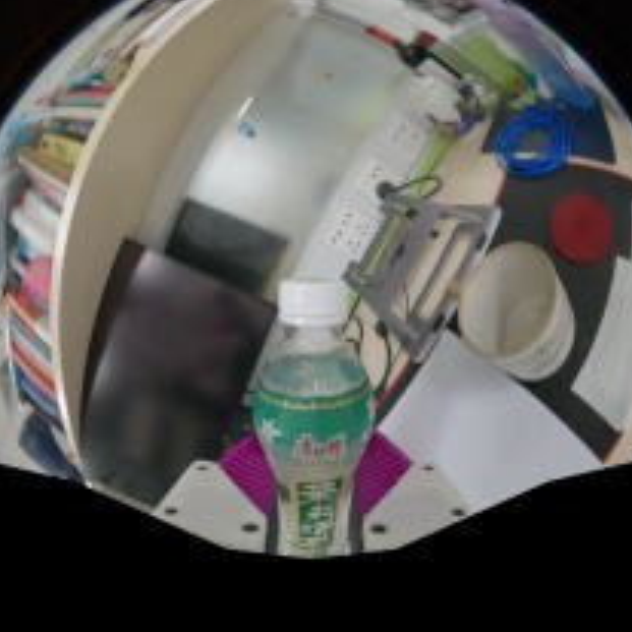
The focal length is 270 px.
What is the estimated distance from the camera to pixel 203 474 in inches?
3.32

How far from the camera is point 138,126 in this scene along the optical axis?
21.9 cm

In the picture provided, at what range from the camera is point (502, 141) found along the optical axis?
260 millimetres

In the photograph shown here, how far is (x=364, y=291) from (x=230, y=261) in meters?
0.264

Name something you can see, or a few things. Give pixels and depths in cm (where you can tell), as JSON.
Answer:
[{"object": "desk", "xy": [456, 193], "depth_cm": 36.4}, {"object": "water bottle", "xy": [312, 404]}, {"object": "white bowl", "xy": [523, 303], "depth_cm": 18.5}]

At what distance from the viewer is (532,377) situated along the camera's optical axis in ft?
0.508

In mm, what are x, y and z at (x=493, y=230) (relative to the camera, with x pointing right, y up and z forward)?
(220, 106, 265)

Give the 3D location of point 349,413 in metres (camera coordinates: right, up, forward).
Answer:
(0.012, -0.035, 0.092)

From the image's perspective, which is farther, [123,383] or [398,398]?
[123,383]

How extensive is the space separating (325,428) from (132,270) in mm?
440

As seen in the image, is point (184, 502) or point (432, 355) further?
point (432, 355)

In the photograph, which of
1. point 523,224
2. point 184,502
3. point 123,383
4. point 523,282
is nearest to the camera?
point 184,502

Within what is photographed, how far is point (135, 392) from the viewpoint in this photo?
15.52 inches

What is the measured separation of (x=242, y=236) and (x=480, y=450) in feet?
1.629

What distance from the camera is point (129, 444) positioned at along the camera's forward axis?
39.0cm

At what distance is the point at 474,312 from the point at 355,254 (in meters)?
0.328

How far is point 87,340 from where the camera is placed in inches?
13.61

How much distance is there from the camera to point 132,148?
24.1 cm
